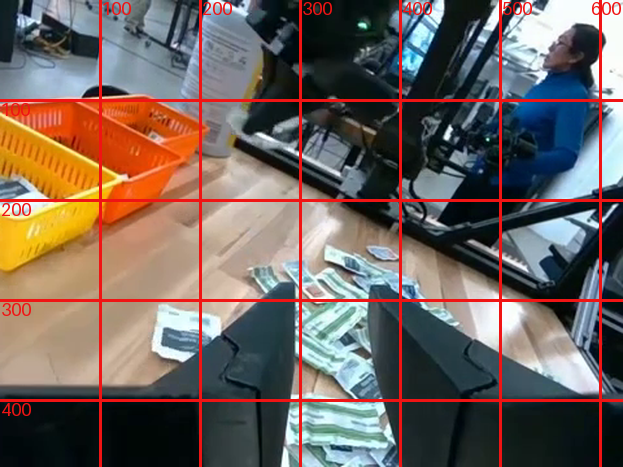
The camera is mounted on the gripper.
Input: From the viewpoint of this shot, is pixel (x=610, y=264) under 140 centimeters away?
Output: Yep
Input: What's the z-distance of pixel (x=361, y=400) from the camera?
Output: Estimated at 33.5 centimeters.
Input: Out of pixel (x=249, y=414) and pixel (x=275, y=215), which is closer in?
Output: Pretty sure it's pixel (x=249, y=414).
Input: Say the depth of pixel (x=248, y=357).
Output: That's 6.7 centimeters.
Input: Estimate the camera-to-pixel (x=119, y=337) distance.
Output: Roughly 28.6 centimeters from the viewpoint.
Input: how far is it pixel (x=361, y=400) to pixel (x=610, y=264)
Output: Roughly 59.7 centimeters.
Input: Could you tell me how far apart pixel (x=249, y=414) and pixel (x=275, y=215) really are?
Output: It comes to 53.1 centimeters.
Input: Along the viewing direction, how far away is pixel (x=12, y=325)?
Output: That's 25.6 centimeters.
